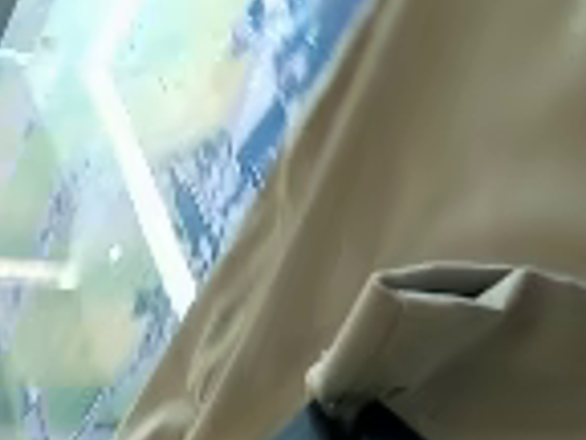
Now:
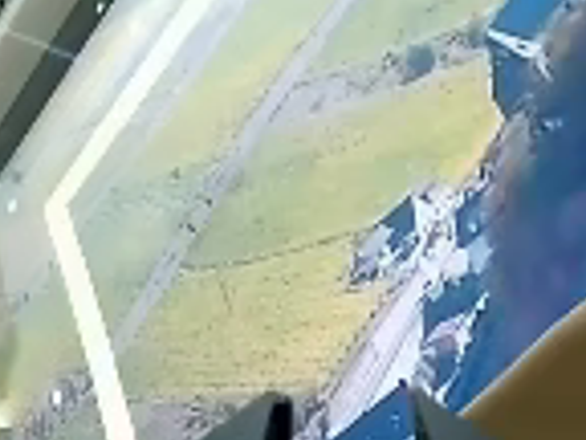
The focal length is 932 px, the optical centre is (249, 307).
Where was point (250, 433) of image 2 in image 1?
on the gripper
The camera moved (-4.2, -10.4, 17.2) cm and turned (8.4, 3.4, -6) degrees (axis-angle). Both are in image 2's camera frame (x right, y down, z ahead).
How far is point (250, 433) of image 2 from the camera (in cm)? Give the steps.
Same point in image 1: it moves with the camera, so can't triangulate
Depth ≈ 14.8 cm
